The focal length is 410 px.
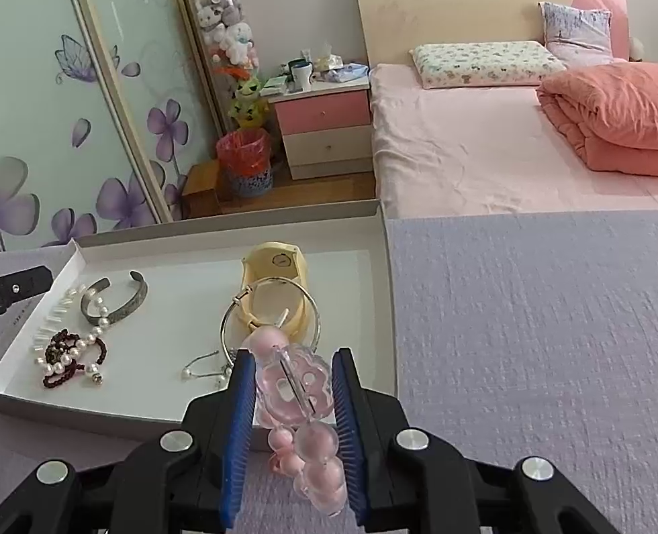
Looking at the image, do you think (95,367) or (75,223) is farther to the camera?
(75,223)

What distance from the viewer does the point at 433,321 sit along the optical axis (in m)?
0.28

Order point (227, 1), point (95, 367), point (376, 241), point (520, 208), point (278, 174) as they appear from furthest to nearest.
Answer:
1. point (278, 174)
2. point (227, 1)
3. point (520, 208)
4. point (376, 241)
5. point (95, 367)

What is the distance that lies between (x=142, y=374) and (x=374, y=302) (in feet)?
0.58

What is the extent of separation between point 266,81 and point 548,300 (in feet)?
6.85

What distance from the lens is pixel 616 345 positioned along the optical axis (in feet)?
0.75

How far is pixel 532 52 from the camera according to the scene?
1523 mm

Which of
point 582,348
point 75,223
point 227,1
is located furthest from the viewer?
point 227,1

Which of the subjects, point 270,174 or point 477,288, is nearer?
point 477,288

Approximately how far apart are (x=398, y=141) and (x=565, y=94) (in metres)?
0.61

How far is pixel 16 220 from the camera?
2.911ft

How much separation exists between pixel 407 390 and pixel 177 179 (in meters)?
1.76

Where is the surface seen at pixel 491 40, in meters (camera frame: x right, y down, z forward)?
(0.832, -1.110, 1.723)

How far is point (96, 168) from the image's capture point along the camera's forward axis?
1238mm

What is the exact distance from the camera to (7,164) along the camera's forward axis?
2.779 feet

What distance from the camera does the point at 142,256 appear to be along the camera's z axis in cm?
38.4

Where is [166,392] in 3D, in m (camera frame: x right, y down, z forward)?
(-0.109, 0.086, 0.258)

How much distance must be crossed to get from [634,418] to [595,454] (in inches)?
1.47

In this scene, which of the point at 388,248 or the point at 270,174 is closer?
the point at 388,248

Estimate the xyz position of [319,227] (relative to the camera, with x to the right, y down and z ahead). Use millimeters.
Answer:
(-8, -35, 360)

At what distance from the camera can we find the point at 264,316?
26.7 centimetres

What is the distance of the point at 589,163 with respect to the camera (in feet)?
3.17

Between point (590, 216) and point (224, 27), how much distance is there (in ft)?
6.27
